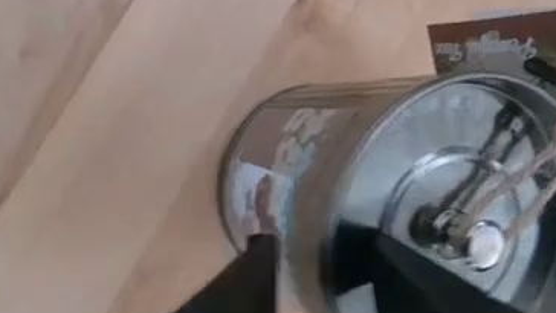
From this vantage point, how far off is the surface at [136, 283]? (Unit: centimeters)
17

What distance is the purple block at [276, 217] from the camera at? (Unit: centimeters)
No purple block in this image.

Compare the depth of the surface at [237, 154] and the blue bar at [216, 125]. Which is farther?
No blue bar in view.

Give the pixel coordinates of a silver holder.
[431, 226]

